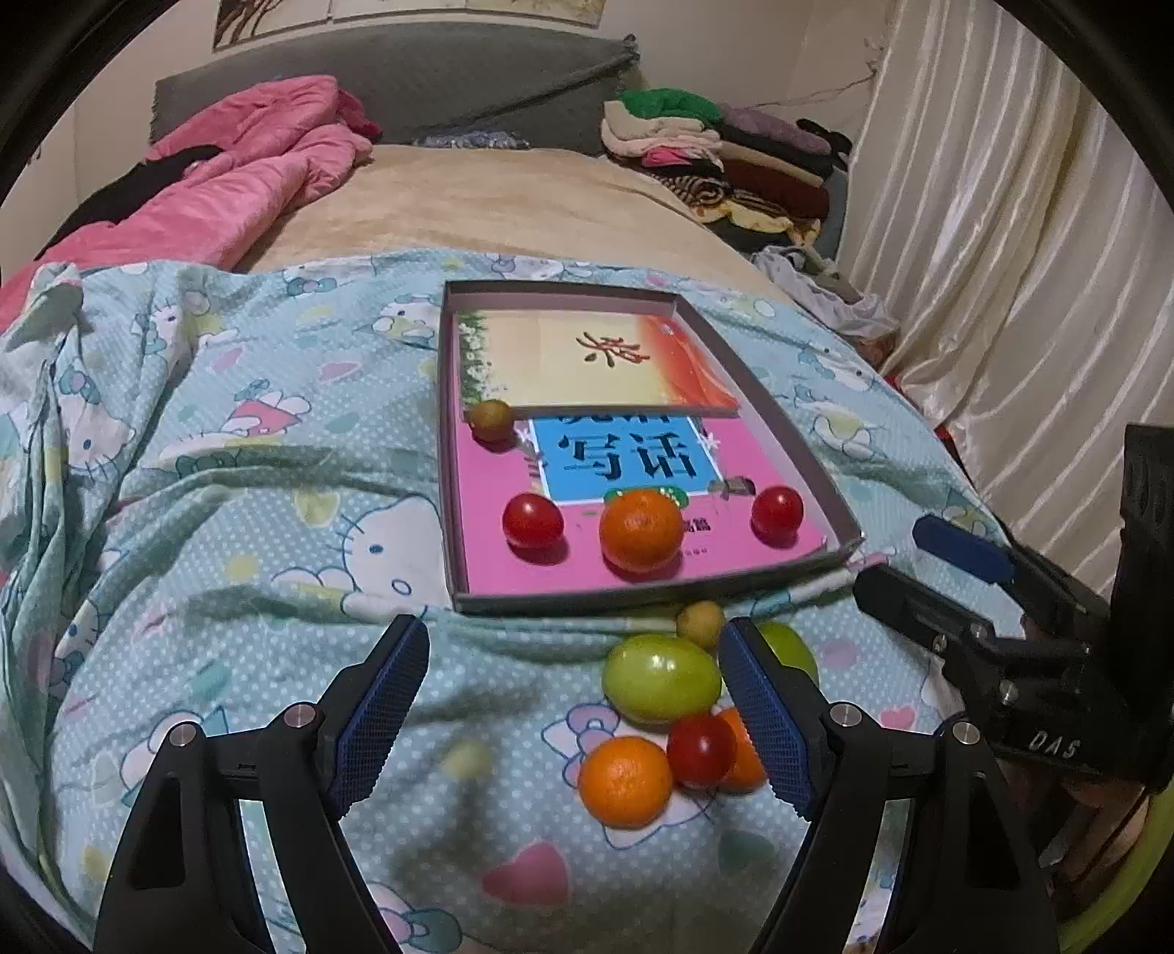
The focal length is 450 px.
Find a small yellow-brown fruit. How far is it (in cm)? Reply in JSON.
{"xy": [490, 416], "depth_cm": 24.9}
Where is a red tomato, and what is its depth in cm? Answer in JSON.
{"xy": [701, 748], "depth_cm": 14.7}
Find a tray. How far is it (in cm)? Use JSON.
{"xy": [778, 418], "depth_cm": 29.6}
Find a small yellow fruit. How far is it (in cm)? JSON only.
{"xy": [699, 620], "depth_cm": 19.0}
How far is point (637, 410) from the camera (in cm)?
30.1
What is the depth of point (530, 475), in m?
0.252
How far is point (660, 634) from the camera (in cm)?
18.5
